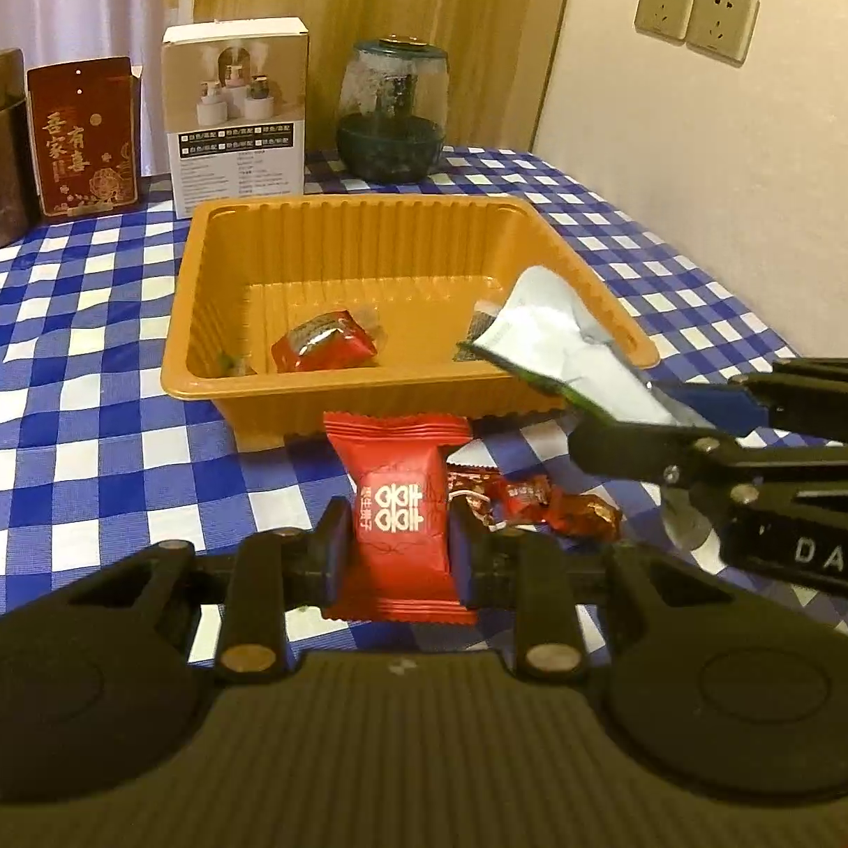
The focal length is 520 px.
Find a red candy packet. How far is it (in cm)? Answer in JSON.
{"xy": [398, 572], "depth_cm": 13.8}
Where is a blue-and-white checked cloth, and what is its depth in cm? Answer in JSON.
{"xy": [25, 449], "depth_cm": 24.5}
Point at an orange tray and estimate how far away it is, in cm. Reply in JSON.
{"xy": [266, 266], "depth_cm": 39.0}
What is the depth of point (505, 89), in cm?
66.0
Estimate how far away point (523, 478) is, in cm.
28.7
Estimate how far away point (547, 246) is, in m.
0.377
